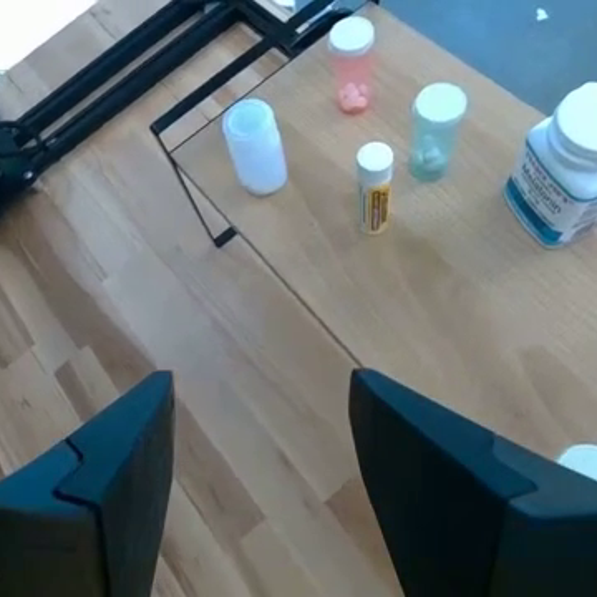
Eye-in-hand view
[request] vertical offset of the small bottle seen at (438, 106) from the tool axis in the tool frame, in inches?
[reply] The gripper should go 2.0 inches up.
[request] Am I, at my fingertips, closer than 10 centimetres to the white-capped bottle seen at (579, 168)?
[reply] No.
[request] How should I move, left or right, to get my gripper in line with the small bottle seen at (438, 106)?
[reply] Right.
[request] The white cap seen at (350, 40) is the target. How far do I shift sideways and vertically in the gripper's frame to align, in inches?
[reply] Move the gripper 2.7 inches to the right and 3.5 inches up.
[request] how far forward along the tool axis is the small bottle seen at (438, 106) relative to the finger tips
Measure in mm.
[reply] Close to 216 millimetres.
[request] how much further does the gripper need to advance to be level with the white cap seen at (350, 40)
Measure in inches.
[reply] 10.3 inches in the pointing direction.
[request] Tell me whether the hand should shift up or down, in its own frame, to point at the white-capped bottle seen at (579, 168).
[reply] Shift up.
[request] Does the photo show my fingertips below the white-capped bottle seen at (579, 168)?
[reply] Yes.
